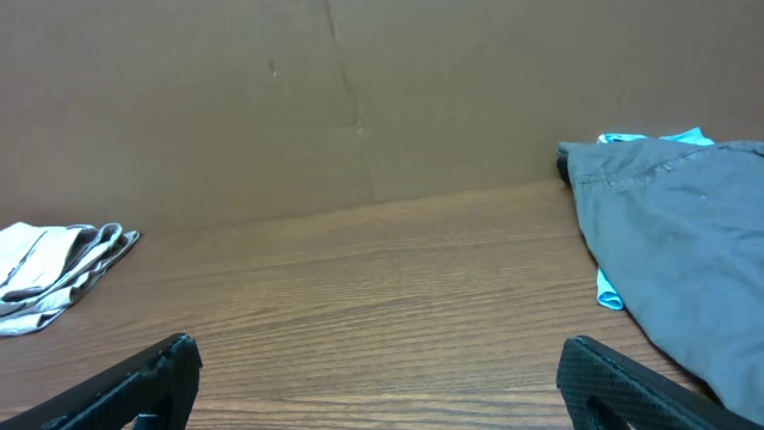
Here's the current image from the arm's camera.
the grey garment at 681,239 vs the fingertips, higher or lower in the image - higher
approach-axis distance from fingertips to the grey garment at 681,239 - 230 mm
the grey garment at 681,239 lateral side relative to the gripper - right
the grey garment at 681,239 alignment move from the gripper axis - right 267 mm, down 91 mm
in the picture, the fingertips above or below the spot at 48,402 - above
